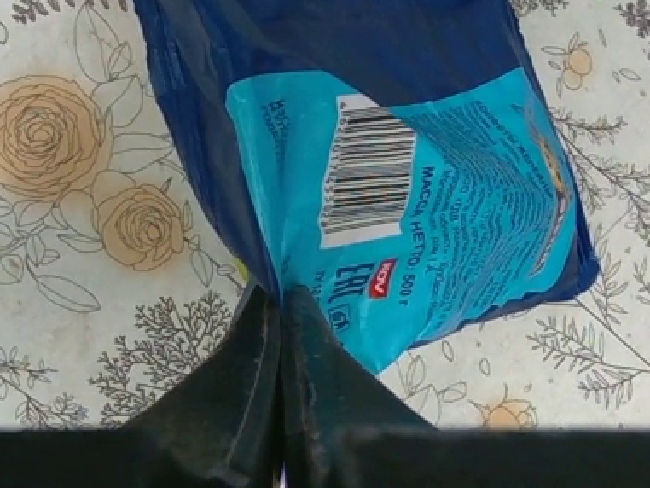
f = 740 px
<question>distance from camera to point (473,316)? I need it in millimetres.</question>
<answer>Roughly 193 millimetres</answer>
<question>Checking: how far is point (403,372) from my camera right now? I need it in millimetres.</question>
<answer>Roughly 254 millimetres</answer>
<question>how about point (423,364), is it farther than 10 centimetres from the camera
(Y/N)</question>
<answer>Y</answer>
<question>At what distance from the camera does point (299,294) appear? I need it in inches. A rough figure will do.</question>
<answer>Roughly 5 inches</answer>
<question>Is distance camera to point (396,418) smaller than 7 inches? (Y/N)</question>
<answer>Y</answer>
